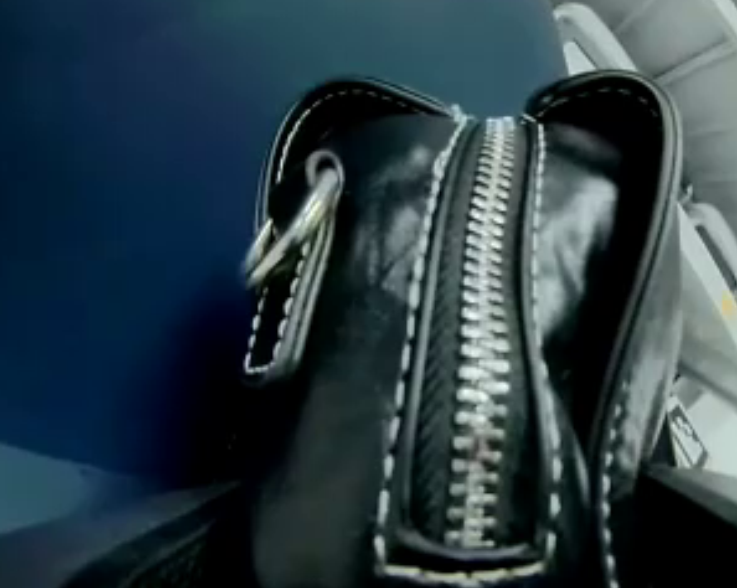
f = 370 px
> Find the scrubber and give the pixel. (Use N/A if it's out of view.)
N/A
> Estimate the camera's range to pixel column 492, row 85. A rough figure will do.
Approximately 18cm
> Estimate how far pixel column 165, row 346 lies from the zipper near column 475, row 333 in the physical scene. A rough figure will do. (Use N/A if it's out of view.)
Approximately 12cm
